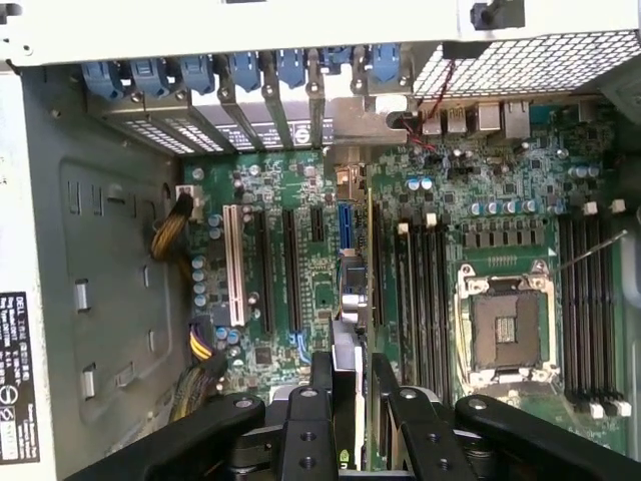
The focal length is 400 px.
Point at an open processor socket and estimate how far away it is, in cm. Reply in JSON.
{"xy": [506, 331], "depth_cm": 29.3}
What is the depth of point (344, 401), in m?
0.13
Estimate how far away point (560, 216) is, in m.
0.29
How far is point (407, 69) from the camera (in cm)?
17.8
